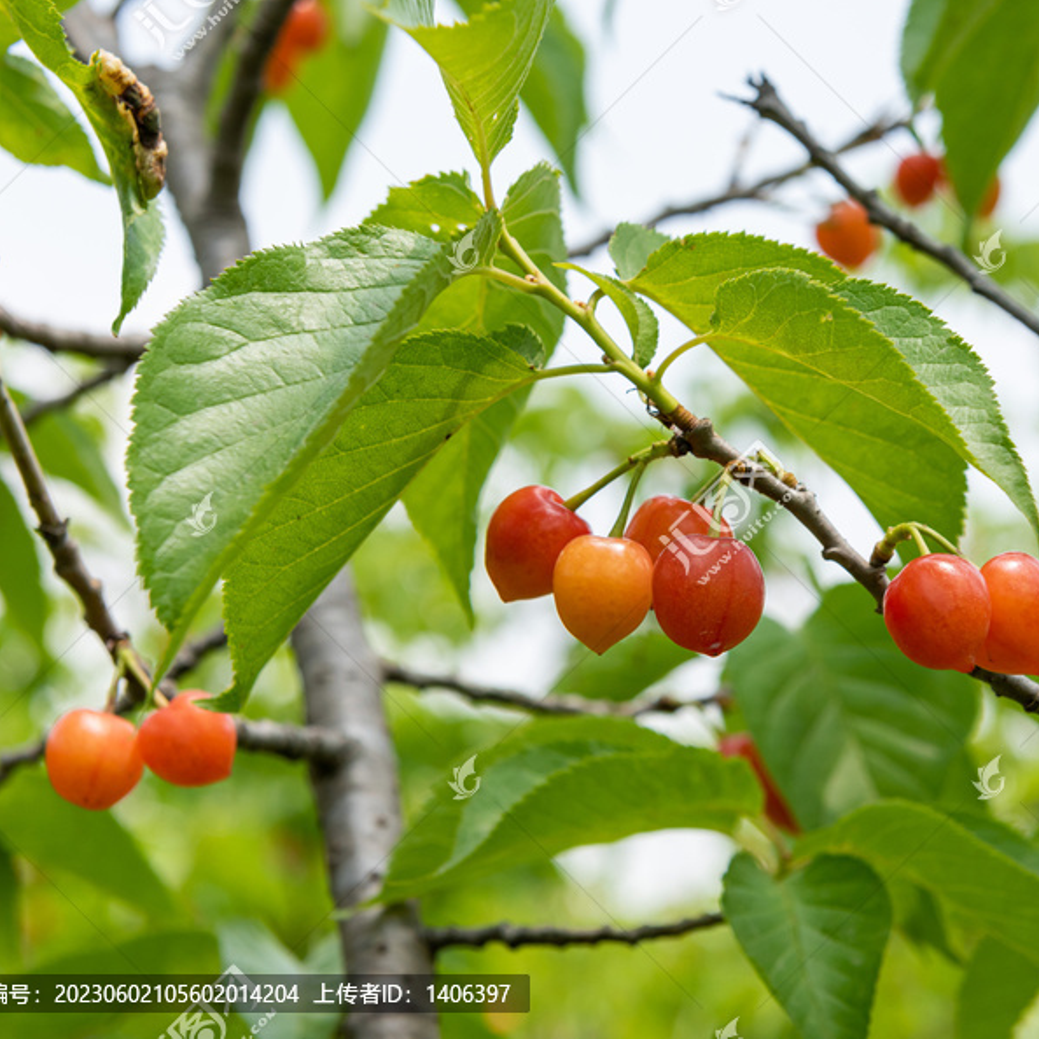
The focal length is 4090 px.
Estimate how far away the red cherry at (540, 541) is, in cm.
73.7
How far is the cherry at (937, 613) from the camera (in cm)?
70.2
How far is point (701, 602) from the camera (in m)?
0.71
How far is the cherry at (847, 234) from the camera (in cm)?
127.3
